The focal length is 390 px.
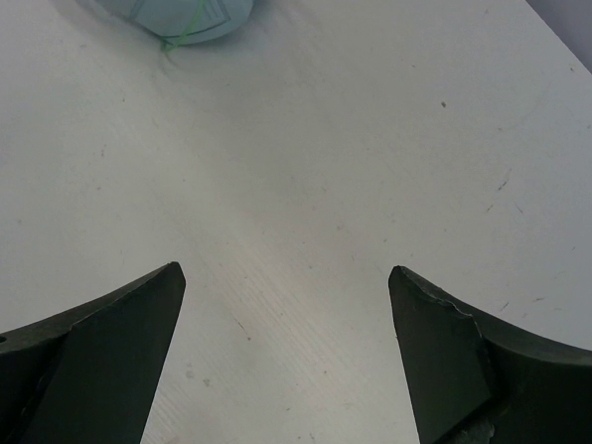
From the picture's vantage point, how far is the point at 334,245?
370 mm

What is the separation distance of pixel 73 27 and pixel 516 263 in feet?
1.652

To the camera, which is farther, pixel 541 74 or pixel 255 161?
pixel 541 74

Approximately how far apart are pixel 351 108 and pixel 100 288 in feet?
0.971

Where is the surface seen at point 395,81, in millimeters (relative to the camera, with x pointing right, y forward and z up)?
(112, 435, 156)

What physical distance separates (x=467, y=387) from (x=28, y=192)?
368 millimetres

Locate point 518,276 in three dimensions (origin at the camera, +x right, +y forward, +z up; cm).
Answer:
(23.4, 40.0, -5.7)

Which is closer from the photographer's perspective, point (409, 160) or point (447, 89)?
point (409, 160)

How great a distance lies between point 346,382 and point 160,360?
249 mm

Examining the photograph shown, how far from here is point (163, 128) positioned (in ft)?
1.209

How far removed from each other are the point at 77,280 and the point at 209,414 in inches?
6.05

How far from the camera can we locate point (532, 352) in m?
0.068

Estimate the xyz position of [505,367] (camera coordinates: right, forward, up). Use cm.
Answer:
(3.6, 6.6, -2.5)

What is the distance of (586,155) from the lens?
18.18 inches

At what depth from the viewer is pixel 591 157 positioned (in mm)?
463

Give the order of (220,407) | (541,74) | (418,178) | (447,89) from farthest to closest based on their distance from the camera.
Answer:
1. (541,74)
2. (447,89)
3. (418,178)
4. (220,407)

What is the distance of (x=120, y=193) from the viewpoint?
345mm

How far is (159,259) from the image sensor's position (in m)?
0.336

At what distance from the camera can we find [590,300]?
16.09 inches

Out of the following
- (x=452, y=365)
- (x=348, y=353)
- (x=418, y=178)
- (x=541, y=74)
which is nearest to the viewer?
(x=452, y=365)

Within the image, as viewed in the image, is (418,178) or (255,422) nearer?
(255,422)

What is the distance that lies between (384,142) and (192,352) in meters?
0.278

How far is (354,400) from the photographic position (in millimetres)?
335
